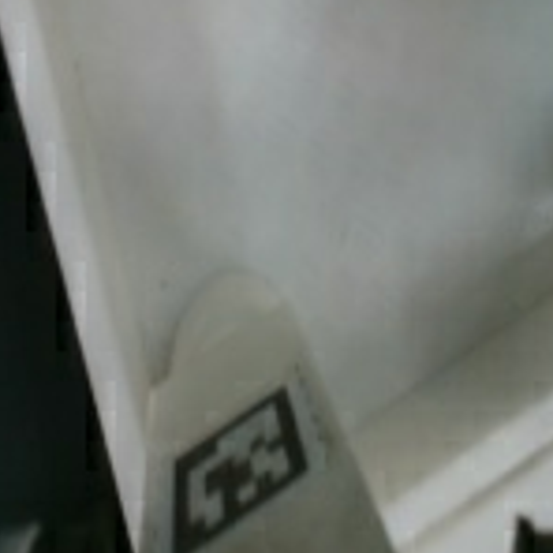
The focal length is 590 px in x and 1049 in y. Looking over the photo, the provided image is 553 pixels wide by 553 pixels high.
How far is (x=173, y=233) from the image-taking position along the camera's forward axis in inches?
5.61

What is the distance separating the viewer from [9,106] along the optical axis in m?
0.13

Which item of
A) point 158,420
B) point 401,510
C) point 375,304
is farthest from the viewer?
point 375,304

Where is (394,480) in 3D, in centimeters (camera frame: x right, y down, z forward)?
(2.7, 2.7, 13.8)

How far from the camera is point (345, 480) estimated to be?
0.08 metres

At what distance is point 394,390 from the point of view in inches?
6.19

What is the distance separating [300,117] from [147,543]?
7.6 cm

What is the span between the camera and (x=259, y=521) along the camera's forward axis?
0.08 metres

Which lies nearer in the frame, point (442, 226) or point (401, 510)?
point (401, 510)

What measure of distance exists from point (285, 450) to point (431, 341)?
0.08 m

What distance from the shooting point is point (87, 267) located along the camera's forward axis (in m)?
0.11

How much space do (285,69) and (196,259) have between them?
0.03m

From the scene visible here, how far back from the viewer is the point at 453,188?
15.3cm

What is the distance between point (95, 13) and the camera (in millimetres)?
133

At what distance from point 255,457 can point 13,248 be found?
0.08m

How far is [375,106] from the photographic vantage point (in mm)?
147

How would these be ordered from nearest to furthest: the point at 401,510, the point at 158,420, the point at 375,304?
the point at 158,420, the point at 401,510, the point at 375,304

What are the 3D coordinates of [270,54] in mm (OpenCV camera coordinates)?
(-1, -30, 141)

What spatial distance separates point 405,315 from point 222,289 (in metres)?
0.05

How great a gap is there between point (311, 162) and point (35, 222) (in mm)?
66

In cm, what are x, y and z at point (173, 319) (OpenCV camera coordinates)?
(-2.5, 0.6, 14.5)

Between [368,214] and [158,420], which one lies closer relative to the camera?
[158,420]
